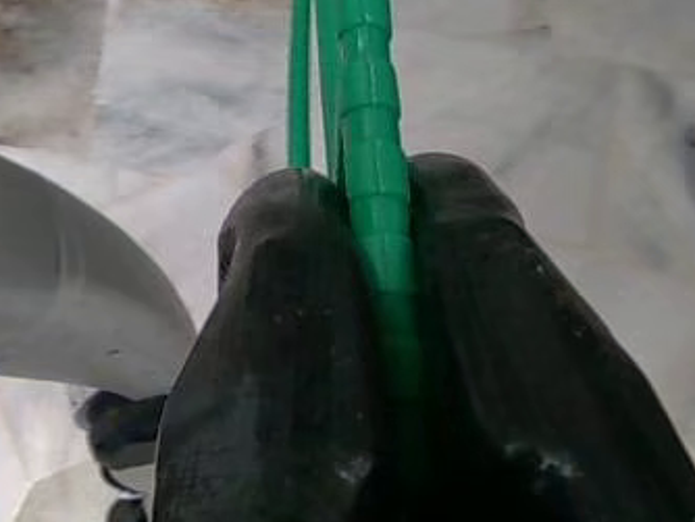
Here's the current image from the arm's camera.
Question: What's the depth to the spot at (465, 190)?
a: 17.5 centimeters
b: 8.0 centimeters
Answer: b: 8.0 centimeters

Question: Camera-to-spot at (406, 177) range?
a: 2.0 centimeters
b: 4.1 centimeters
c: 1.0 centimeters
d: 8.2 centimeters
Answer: d: 8.2 centimeters

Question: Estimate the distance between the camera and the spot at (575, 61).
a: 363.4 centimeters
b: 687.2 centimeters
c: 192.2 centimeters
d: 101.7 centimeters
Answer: d: 101.7 centimeters

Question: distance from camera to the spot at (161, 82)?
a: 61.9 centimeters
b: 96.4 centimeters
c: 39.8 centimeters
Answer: b: 96.4 centimeters

